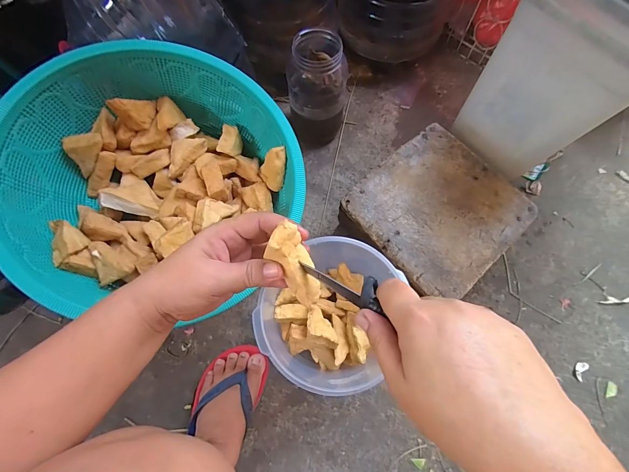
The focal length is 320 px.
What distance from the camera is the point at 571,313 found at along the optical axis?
604 millimetres

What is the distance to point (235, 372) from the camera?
0.535 metres

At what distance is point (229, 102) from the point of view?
1.585ft

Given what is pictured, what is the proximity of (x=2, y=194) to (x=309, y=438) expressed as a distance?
0.550 meters

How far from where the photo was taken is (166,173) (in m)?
0.486

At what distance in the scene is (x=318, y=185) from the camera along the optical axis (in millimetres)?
687

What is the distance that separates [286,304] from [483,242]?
33.3cm

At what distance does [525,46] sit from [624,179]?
46.9cm

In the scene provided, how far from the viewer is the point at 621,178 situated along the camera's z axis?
0.689 m

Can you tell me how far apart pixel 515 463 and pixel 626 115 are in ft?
3.149

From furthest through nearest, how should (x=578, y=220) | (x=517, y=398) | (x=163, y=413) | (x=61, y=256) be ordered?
(x=578, y=220), (x=163, y=413), (x=61, y=256), (x=517, y=398)

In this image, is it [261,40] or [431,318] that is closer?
[431,318]

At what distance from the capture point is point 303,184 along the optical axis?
0.439 m

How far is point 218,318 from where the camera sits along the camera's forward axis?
59.2 centimetres

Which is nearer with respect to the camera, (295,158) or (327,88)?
(295,158)

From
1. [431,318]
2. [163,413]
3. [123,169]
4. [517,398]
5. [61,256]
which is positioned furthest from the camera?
[163,413]

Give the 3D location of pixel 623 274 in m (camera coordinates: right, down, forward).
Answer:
(0.605, 0.075, 0.626)

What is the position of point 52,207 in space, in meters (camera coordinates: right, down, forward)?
(-0.358, -0.039, 0.436)

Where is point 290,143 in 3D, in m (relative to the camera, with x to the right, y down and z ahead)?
(-0.033, -0.129, 0.445)

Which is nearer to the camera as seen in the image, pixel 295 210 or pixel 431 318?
pixel 431 318

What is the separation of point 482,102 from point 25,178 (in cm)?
70.2

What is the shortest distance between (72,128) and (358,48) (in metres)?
0.576

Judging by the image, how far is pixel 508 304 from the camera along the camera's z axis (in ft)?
1.996
